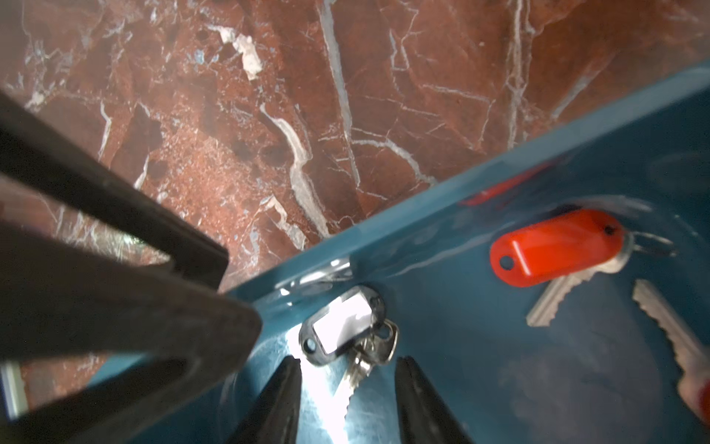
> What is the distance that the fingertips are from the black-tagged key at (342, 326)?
2.3 cm
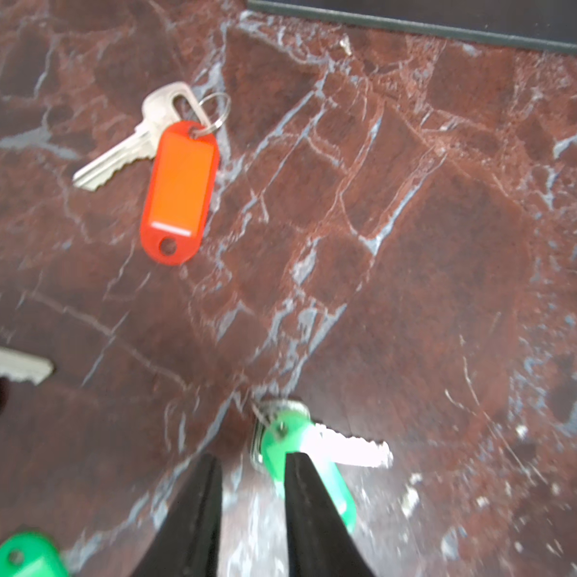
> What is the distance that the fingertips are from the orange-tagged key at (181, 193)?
8.8 cm
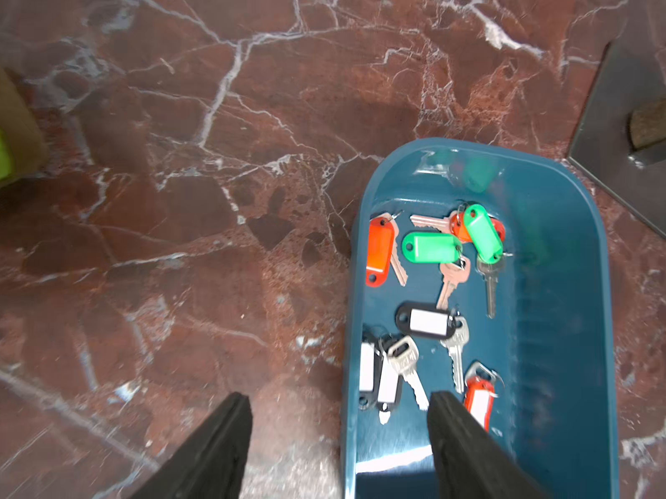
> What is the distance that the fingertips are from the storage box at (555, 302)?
19.7 cm
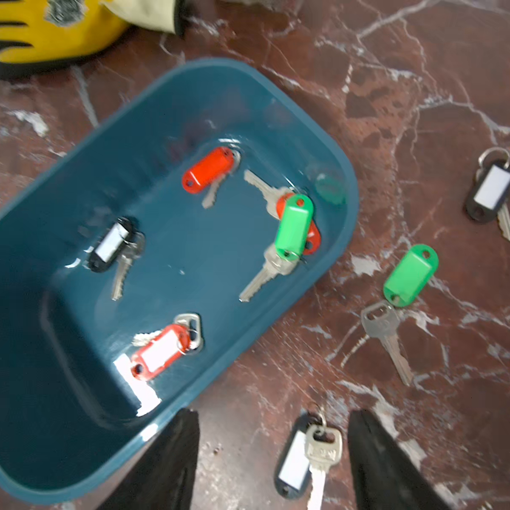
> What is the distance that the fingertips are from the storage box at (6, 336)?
20.5 cm
